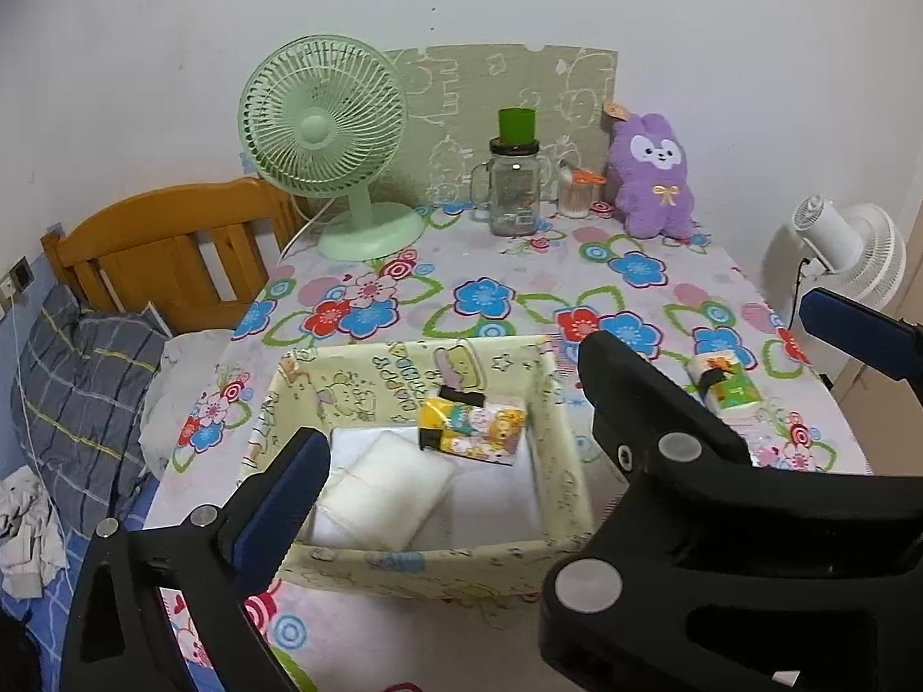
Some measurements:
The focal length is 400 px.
The side of the image the yellow cartoon tissue pack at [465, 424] must move toward to reach the white fan is the right.
compared to the pale yellow cartoon-print box at [324, 389], the yellow cartoon tissue pack is more to the right in this shot.
Judged by distance to the camera, the yellow cartoon tissue pack versus the white fan is closer.
Distance to the camera of the pale yellow cartoon-print box at [324, 389], compared with the white fan: closer.
The white fan is the target; the vertical direction the yellow cartoon tissue pack needs to travel in the image is up.
